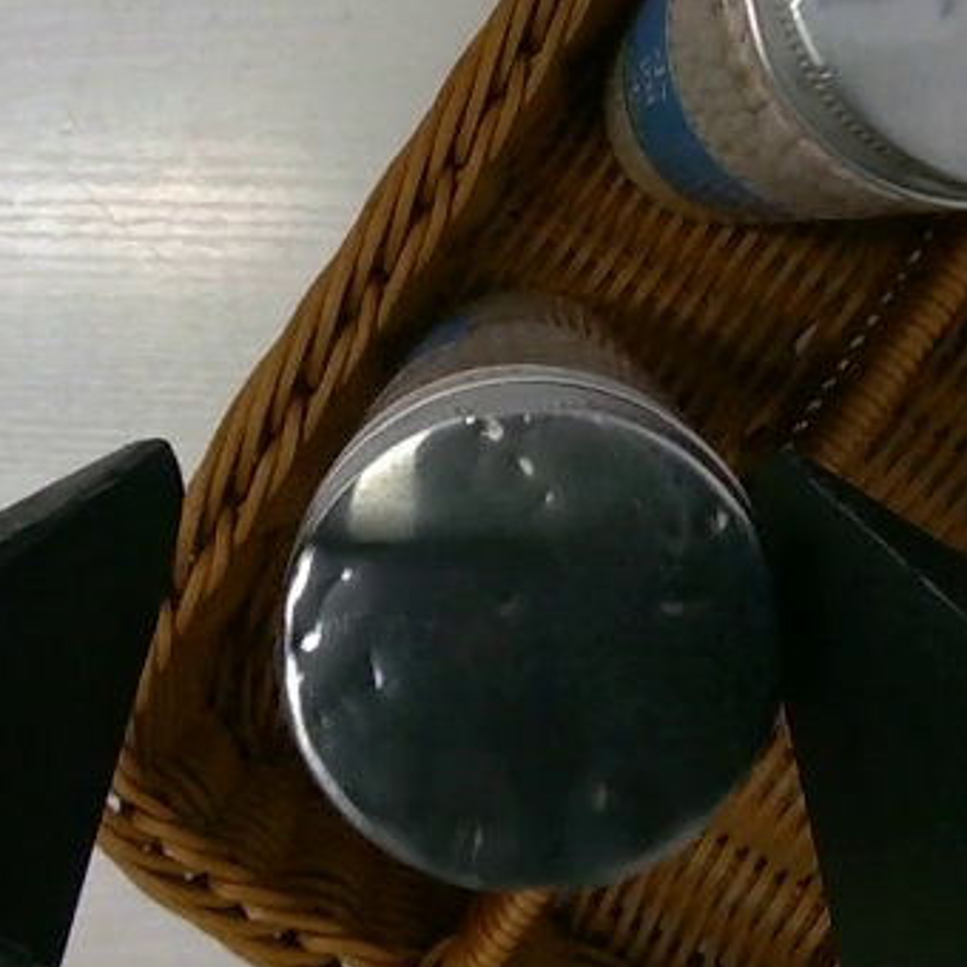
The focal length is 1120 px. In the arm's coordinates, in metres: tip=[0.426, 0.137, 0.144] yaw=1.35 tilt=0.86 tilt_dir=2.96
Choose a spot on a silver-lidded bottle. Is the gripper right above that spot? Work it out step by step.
Silver-lidded bottle: at (521, 681)
Going straight down, the gripper lands at: (460, 471)
Offset right in the picture ≈ 0.010 m
Offset up in the picture ≈ -0.016 m
Picture right, in the arm's axes = (cos(yaw), sin(yaw)) = (cos(1.35), sin(1.35)) = (0.219, 0.976)
Picture up, in the arm's axes = (-sin(yaw), cos(yaw)) = (-0.976, 0.219)
Move = offset right × picture right + offset up × picture up = 0.010 × (0.219, 0.976) + (-0.016) × (-0.976, 0.219) = (0.018, 0.006) m
New position = tip + move = (0.426, 0.137) + (0.018, 0.006) = (0.444, 0.143) m
Distance to move = √(0.018² + 0.006²) = 0.019 m
Lined up (within 0.02 m)? 0.019 < 0.02, so yes
